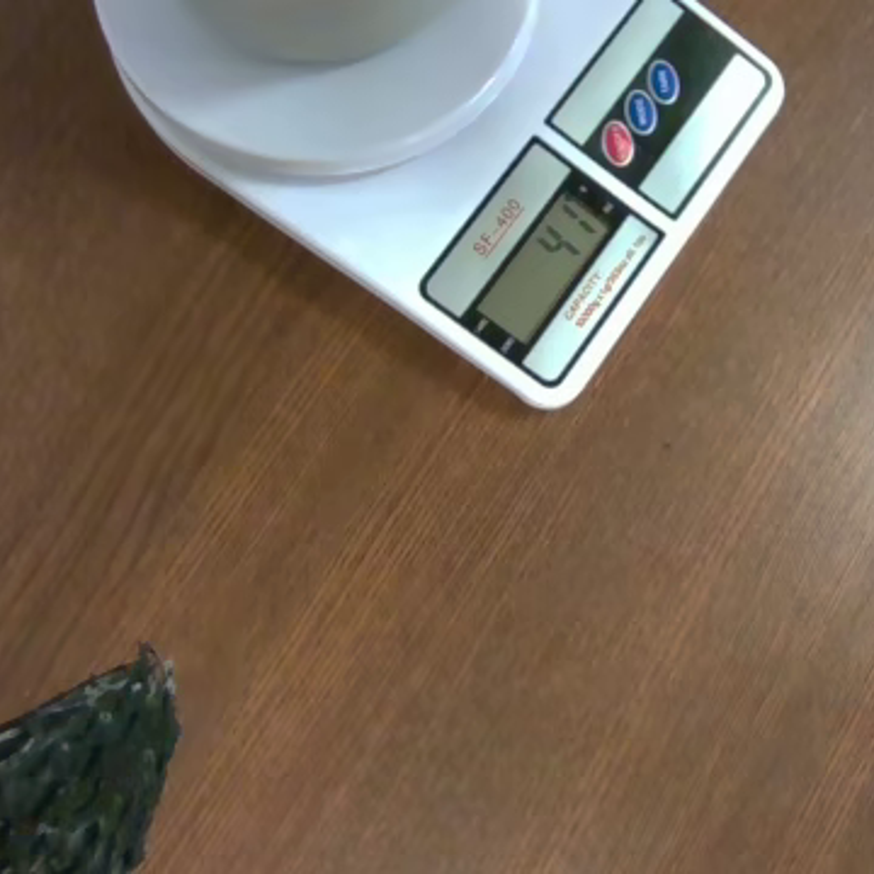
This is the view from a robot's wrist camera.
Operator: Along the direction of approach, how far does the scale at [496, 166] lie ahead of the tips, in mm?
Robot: roughly 206 millimetres
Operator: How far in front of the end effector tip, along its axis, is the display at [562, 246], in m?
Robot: roughly 0.195 metres
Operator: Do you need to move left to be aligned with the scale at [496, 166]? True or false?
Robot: true
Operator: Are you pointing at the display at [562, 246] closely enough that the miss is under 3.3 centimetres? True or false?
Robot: true
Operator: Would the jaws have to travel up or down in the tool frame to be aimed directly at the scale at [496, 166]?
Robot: up
